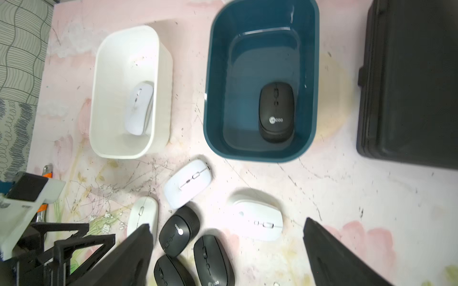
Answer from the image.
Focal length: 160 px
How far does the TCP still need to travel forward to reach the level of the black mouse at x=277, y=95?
20.7 cm
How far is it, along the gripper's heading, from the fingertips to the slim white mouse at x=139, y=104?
27.9 cm
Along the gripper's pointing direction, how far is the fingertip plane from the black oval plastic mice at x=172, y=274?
10.0 cm
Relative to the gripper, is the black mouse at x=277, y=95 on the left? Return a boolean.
false
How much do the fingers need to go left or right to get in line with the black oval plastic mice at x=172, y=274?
left: 10.2 cm
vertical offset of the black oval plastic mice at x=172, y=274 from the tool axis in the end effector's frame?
down: 25.6 cm
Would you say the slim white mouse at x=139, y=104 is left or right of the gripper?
left
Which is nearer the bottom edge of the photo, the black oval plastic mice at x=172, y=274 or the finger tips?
the black oval plastic mice at x=172, y=274
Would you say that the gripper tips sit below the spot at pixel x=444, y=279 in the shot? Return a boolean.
false
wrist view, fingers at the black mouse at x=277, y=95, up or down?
up
